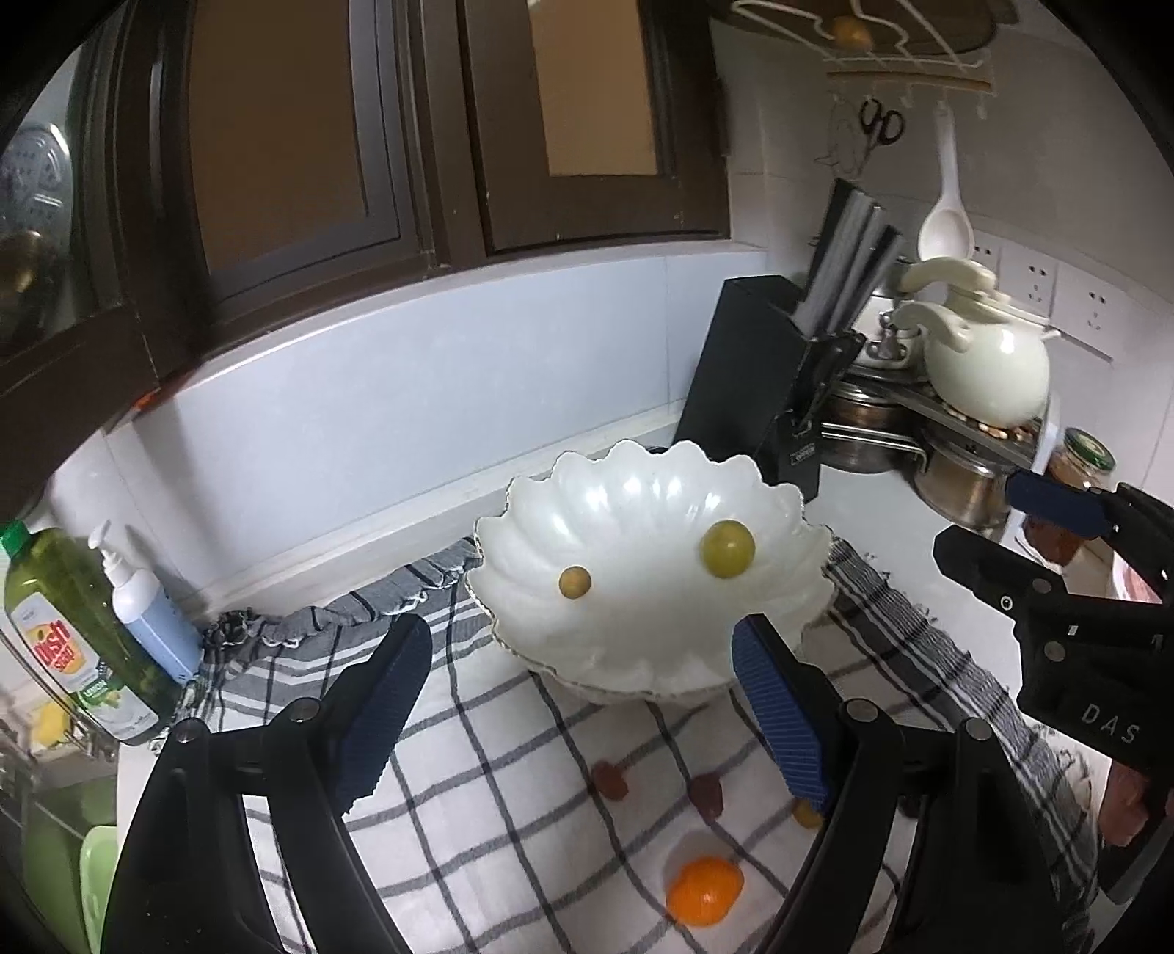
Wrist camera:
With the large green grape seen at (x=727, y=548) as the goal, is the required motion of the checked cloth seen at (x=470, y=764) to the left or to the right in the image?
Right.
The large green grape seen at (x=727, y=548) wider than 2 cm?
Yes.
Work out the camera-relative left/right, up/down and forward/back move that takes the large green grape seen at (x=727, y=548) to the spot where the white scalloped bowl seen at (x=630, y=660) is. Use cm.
Left 8.3 cm, down 7.8 cm, back 3.9 cm.
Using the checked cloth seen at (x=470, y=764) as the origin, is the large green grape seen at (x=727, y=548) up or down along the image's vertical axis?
Up.
